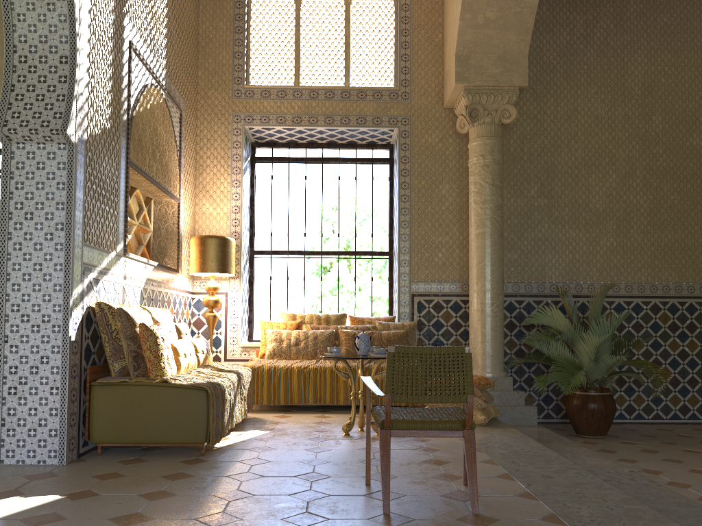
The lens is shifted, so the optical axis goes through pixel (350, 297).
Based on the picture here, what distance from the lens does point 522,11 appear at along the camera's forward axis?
31.5ft

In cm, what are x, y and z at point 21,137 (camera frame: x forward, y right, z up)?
(582, -316, 153)

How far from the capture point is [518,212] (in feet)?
36.2

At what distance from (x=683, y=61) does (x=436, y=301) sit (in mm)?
6410

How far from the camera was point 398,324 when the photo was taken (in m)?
10.5

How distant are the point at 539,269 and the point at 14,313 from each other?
8.44 m

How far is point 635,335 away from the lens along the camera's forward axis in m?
11.0

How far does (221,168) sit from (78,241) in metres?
5.23

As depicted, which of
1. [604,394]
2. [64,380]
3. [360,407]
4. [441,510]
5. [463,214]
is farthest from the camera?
[463,214]

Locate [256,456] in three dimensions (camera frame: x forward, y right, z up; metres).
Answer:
(6.25, -0.98, -1.65)

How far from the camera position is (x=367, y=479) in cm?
513

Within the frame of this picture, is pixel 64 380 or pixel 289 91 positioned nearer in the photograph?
pixel 64 380

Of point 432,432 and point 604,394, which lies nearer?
point 432,432

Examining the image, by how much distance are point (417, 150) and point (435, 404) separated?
16.0 feet

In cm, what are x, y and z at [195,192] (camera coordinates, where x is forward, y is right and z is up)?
(1095, -280, 188)

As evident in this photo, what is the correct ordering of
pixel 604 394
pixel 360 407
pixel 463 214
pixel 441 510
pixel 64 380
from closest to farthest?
pixel 441 510
pixel 64 380
pixel 360 407
pixel 604 394
pixel 463 214

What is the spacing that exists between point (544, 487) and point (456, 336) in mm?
5854

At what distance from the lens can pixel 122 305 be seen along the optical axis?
22.6 ft

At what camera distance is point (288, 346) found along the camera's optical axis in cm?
1004

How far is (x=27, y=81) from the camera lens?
5907mm

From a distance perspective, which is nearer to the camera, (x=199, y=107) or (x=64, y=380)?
(x=64, y=380)

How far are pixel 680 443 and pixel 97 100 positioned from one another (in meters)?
9.16

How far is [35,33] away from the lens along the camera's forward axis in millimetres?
5923
